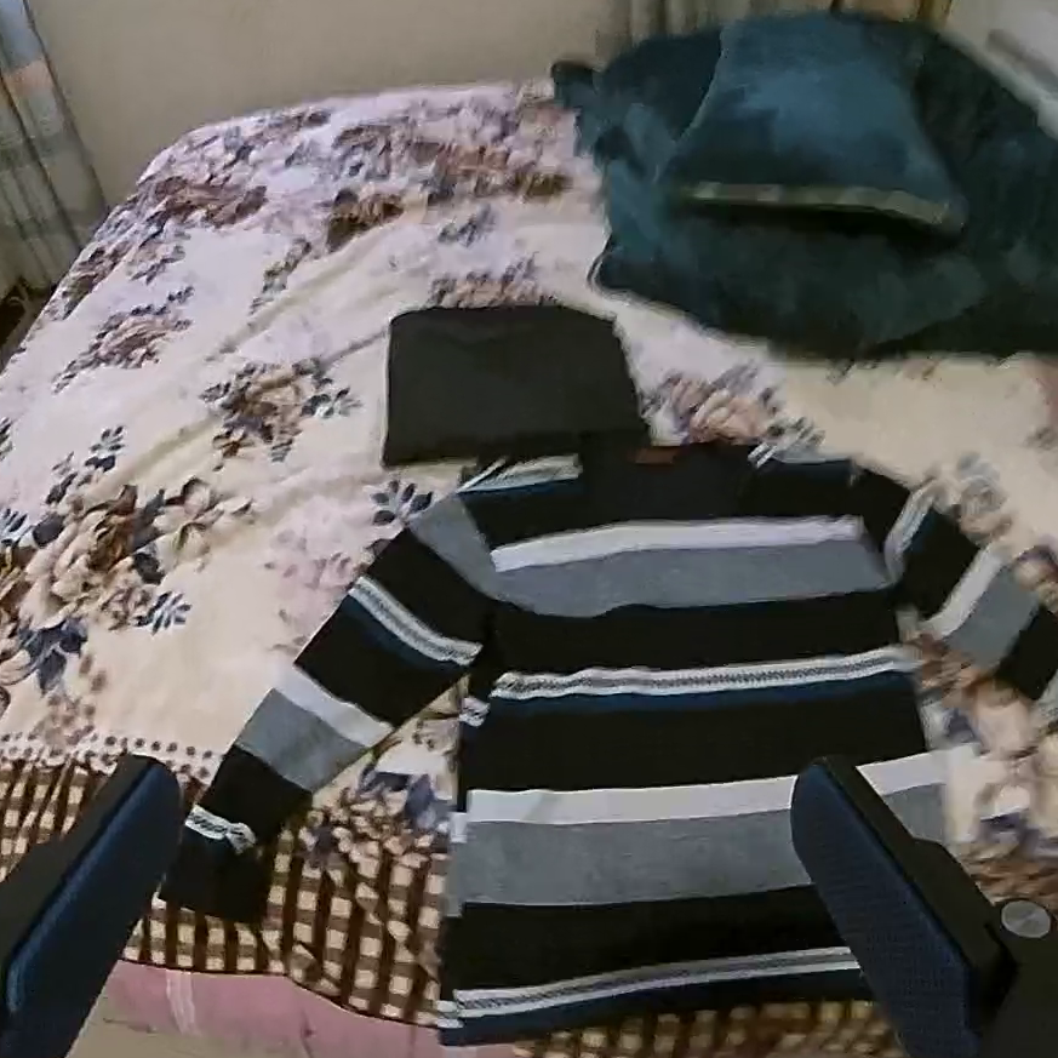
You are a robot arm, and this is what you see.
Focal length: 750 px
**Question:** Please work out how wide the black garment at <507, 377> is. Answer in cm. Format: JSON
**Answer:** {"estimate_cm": 27.2}

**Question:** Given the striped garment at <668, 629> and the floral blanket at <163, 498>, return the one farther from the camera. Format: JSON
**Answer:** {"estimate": "floral blanket"}

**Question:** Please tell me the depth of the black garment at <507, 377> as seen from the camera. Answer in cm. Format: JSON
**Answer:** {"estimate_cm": 81.7}

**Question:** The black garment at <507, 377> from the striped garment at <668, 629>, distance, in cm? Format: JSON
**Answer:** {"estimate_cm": 34.7}

